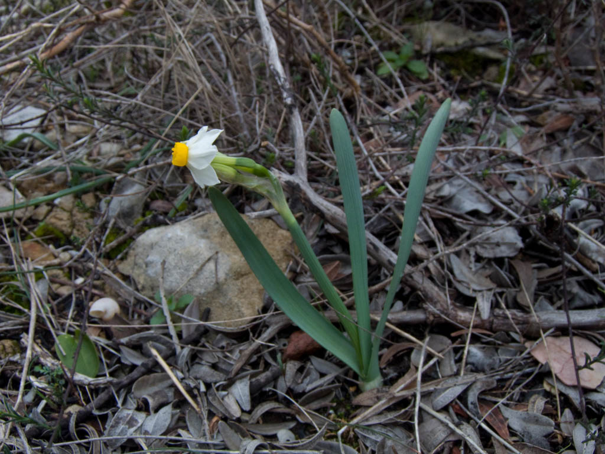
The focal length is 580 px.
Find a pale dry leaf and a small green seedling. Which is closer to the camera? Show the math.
Pale dry leaf: pixel (529, 425), depth ≈ 33.1 cm
Small green seedling: pixel (403, 62), depth ≈ 51.6 cm
Comparison: 33.1 < 51.6
Answer: pale dry leaf
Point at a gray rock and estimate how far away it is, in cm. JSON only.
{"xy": [205, 265], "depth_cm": 39.7}
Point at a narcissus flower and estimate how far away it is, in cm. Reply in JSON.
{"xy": [198, 155], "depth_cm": 27.9}
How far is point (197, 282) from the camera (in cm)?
39.3
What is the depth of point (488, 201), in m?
0.419
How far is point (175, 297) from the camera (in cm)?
38.9
